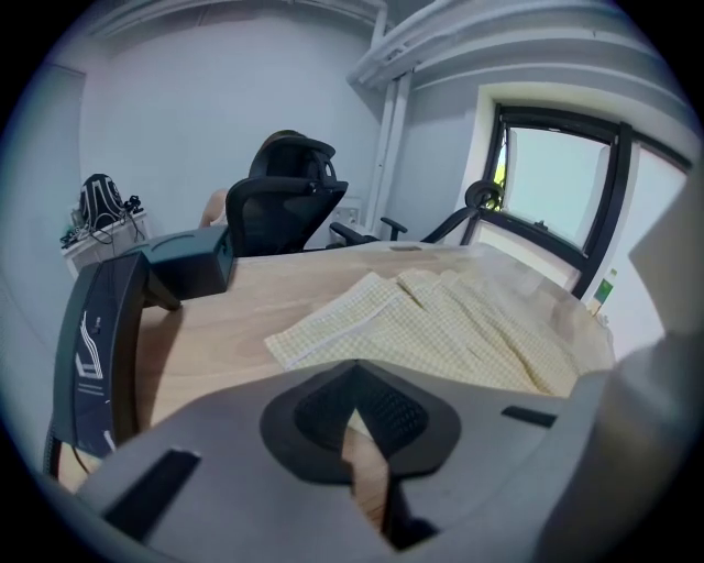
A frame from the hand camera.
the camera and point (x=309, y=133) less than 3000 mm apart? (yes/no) yes
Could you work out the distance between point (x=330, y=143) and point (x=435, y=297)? around 1740 mm
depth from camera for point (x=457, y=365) around 156 mm
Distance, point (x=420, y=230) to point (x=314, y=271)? around 1271 mm
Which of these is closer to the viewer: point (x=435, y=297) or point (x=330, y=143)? point (x=435, y=297)
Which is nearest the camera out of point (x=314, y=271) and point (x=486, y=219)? point (x=314, y=271)
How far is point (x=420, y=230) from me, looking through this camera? around 1314 mm
